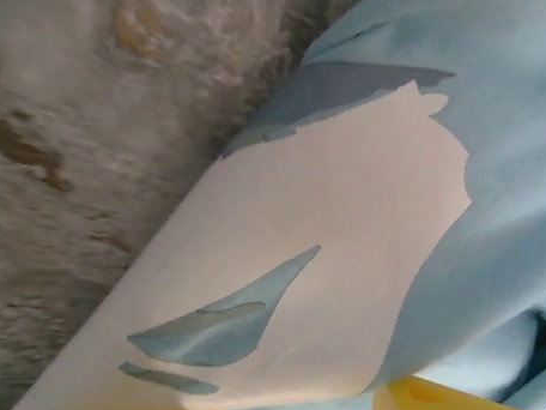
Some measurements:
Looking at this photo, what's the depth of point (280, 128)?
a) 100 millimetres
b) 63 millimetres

b) 63 millimetres

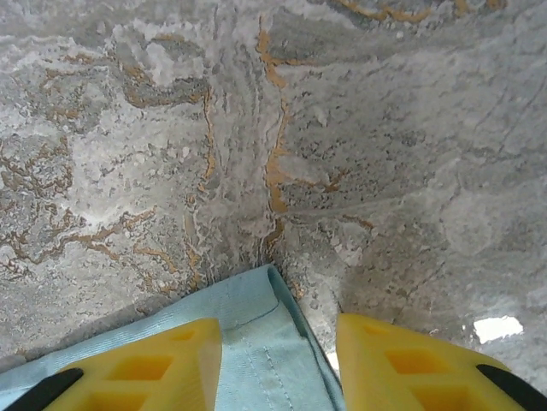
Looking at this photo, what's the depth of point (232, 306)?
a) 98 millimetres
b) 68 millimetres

a) 98 millimetres

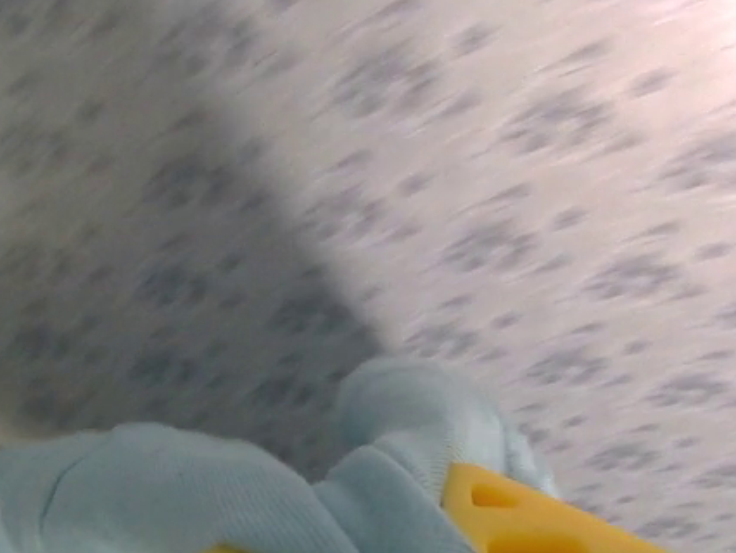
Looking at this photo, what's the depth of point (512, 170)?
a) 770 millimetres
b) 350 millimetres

b) 350 millimetres

